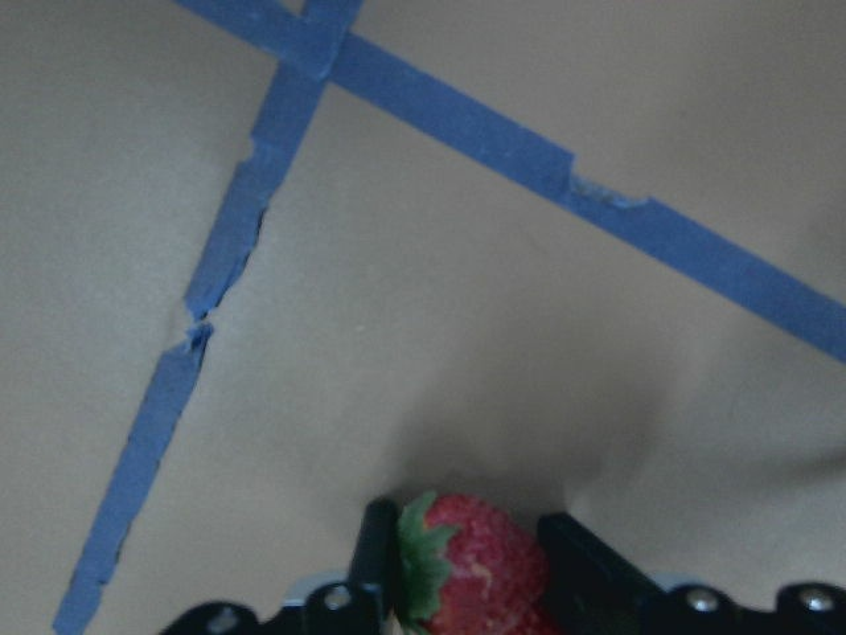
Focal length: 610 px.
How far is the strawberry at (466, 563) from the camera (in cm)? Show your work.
Real size ~ 3.2 cm
Opposite edges: (402, 563), (546, 563)
Size in pixels = 546 - 402 = 144 px
Depth = focal length * real size / size in pixels = 610 * 3.2 / 144 = 13.6 cm
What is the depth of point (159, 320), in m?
0.139
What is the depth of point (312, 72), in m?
0.120
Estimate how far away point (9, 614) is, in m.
0.171
